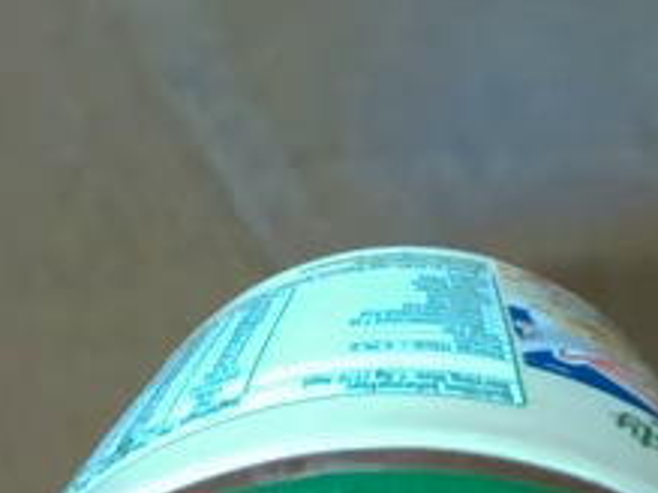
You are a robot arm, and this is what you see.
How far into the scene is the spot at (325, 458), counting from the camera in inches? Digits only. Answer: 2.8
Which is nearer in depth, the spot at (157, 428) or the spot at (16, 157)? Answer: spot at (157, 428)
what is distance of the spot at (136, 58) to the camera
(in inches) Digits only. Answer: 6.0
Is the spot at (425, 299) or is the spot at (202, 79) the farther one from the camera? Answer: spot at (202, 79)
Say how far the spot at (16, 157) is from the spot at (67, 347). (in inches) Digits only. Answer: 2.0
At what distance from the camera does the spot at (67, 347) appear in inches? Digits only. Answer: 8.3
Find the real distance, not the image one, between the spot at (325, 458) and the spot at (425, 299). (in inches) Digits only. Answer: 1.1
